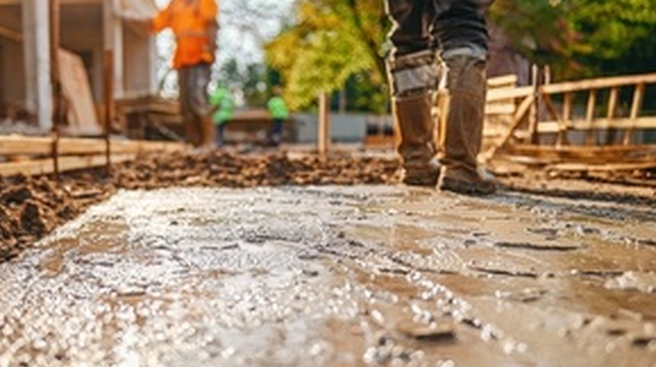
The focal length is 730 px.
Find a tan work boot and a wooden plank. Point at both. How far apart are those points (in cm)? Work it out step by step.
Tan work boot: pixel (461, 127), depth ≈ 247.9 cm
Wooden plank: pixel (634, 80), depth ≈ 469.4 cm
Difference across the image ≈ 176.5 cm
Depth difference = 469.4 - 247.9 = 221.5 cm
Total distance = sqrt(difference across the image^2 + depth difference^2) = sqrt(176.5^2 + 221.5^2) = 283.2 cm
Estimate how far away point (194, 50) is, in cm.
658.0
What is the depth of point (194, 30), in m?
6.478
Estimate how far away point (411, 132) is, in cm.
272.6
